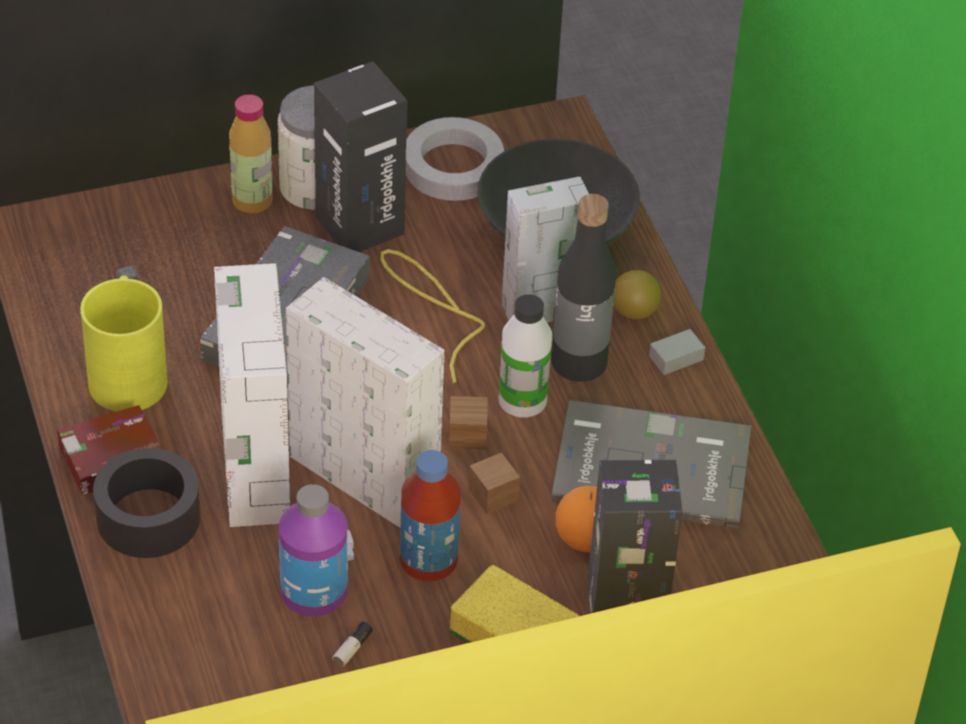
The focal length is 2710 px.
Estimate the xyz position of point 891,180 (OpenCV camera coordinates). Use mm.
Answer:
(433, -192, 2876)

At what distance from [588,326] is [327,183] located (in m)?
0.355

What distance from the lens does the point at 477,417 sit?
109.72 inches

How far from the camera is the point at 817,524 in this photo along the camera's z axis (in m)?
3.310

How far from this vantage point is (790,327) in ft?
10.684

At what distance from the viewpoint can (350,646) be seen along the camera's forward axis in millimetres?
2610

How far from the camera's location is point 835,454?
3203 millimetres

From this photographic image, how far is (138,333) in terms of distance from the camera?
2.747m

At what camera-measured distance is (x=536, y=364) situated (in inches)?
109.61

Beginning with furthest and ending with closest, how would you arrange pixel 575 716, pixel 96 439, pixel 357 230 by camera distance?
pixel 357 230, pixel 96 439, pixel 575 716

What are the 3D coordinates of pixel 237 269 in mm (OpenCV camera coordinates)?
(-241, -91, 2664)

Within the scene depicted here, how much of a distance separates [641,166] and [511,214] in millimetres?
1675

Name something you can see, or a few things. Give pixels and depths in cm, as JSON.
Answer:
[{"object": "block", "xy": [468, 422], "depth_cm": 278.1}, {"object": "bottle", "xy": [250, 157], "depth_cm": 297.6}]

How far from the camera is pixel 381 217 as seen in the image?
2981 mm

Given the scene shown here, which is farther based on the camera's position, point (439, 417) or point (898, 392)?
point (898, 392)

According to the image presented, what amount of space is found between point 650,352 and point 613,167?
25.6cm

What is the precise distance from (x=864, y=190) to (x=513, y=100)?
0.552m

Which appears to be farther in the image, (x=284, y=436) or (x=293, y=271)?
(x=293, y=271)
